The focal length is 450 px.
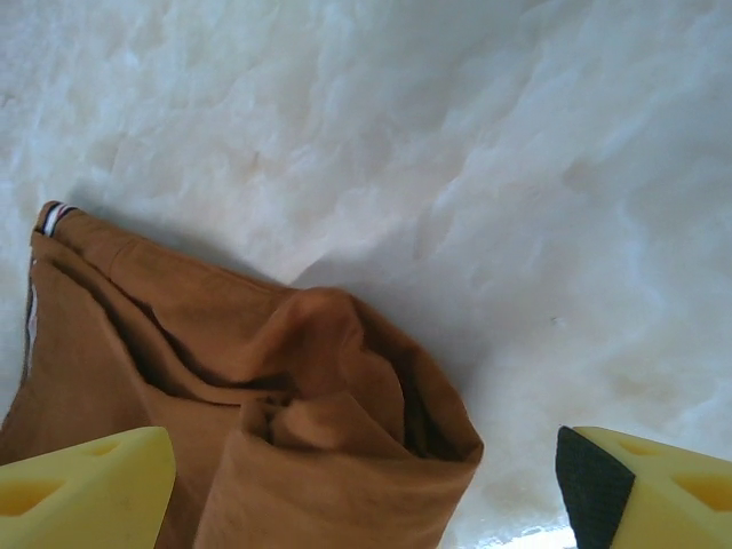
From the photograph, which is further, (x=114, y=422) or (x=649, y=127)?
(x=114, y=422)

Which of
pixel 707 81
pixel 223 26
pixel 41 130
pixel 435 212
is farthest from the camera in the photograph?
pixel 41 130

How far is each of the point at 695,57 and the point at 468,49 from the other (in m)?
0.08

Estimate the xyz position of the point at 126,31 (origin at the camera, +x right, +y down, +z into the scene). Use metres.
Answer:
(-0.166, -0.172, 0.308)

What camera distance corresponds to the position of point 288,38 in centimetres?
23.8

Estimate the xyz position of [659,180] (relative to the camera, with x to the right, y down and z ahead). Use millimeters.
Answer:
(104, -35, 158)

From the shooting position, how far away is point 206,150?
0.27 metres

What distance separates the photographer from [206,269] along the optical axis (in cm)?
26.1

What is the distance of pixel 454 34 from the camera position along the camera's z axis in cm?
19.3

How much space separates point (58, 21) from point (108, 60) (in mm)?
78

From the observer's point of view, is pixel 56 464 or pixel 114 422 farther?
pixel 114 422

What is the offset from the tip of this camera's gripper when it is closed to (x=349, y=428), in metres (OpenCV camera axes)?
(-0.006, 0.017, 0.064)

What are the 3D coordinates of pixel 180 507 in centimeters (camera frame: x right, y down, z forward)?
(-11.0, 13.4, 26.3)

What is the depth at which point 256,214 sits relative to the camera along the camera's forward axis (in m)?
0.26

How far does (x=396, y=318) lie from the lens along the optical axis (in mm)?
214

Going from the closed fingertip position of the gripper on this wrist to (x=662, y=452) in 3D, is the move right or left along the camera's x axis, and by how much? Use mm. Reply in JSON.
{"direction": "right", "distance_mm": 51}

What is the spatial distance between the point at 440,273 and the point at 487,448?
79 millimetres

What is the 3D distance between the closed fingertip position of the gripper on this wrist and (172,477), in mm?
42

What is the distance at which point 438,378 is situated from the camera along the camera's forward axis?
0.633ft

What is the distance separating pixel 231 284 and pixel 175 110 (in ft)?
0.41

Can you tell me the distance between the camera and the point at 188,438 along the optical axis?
25.7cm

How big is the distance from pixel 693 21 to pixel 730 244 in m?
0.08

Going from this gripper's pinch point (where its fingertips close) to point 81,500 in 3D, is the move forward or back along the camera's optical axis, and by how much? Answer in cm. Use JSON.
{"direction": "back", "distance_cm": 2.8}

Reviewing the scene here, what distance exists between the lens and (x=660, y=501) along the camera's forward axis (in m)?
0.06

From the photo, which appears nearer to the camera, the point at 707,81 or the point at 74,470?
the point at 74,470

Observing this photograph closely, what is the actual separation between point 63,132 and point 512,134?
0.35m

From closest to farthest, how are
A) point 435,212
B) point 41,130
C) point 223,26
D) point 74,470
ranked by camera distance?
point 74,470 < point 435,212 < point 223,26 < point 41,130
